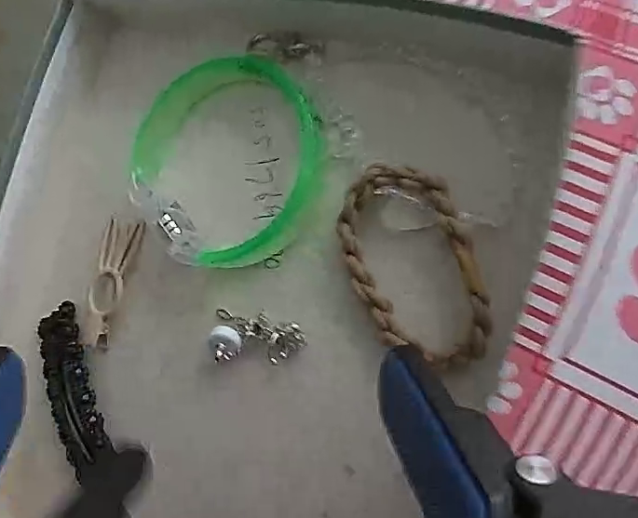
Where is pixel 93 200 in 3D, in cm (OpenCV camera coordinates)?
(-9.6, -2.5, 23.2)

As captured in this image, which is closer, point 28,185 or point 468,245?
point 468,245

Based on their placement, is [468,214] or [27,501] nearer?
[468,214]

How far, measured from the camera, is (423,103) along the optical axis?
0.175m

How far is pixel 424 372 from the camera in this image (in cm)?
10.5

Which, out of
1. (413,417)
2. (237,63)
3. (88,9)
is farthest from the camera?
(88,9)

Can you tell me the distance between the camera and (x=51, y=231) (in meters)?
0.240

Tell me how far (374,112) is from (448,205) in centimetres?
4.0

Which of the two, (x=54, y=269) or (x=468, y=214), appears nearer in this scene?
(x=468, y=214)

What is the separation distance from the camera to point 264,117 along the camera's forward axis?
0.199 meters

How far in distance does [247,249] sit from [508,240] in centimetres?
8.0

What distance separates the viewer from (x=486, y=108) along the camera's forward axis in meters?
0.166

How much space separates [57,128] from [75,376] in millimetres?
110

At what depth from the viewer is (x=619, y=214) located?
153mm

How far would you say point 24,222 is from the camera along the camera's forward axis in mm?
232

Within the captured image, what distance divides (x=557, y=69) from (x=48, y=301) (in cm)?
22.4

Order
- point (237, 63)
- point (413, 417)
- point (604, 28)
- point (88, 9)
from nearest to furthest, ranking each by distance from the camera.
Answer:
point (413, 417) → point (604, 28) → point (237, 63) → point (88, 9)

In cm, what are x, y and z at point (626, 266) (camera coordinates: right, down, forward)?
(9.1, 0.4, 15.2)

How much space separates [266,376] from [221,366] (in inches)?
0.73

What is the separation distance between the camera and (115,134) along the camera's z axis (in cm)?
23.0

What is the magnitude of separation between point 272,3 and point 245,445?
15.1 centimetres

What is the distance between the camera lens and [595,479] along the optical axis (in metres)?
0.150

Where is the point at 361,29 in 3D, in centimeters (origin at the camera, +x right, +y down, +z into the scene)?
(1.6, -7.3, 17.3)
